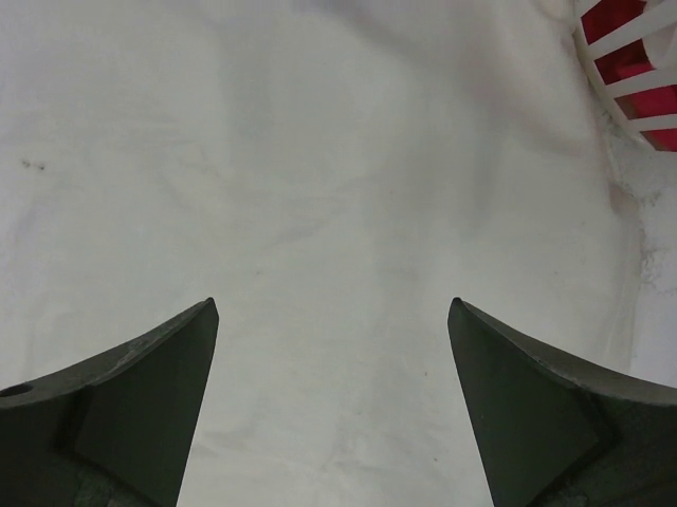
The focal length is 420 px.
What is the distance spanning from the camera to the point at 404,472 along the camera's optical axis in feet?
1.008

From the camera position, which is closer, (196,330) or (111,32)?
(196,330)

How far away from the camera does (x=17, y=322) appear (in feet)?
1.107

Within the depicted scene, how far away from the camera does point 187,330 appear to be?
0.122 m

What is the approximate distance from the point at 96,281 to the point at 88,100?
13.2 centimetres

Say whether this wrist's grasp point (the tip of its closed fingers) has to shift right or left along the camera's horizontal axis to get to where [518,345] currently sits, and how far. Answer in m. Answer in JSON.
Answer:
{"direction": "right", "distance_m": 0.046}

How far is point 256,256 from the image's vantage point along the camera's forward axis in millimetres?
287

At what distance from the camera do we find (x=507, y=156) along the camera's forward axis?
0.803ft

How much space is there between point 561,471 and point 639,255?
22.2 centimetres

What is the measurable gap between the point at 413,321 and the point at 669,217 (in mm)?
162

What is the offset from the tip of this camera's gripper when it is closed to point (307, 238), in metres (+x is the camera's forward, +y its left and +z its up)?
(0.129, 0.018, 0.032)

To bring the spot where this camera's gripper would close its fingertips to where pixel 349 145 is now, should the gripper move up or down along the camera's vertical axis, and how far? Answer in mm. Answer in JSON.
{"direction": "up", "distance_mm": 89}

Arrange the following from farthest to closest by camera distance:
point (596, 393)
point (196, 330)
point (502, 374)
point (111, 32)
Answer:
point (111, 32) > point (196, 330) > point (502, 374) > point (596, 393)

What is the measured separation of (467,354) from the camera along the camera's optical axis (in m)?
0.131

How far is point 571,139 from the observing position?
0.237 m

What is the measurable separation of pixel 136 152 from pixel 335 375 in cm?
21.0

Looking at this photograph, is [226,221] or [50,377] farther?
[226,221]

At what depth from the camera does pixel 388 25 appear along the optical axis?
240mm

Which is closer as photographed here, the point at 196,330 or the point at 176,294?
the point at 196,330

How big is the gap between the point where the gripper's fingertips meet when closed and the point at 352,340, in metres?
0.147

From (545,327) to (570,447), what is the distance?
8.38 inches

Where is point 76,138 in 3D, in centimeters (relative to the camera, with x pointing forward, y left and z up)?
(29.0, 18.4, 8.2)

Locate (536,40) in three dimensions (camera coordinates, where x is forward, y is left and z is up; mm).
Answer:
(228, -112, 120)

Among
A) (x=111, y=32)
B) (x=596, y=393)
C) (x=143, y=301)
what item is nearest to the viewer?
(x=596, y=393)

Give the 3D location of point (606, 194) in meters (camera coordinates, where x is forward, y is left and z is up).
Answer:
(0.240, -0.158, 0.035)

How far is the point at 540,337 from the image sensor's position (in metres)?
0.266

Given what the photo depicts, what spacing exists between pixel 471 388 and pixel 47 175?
1.065 feet
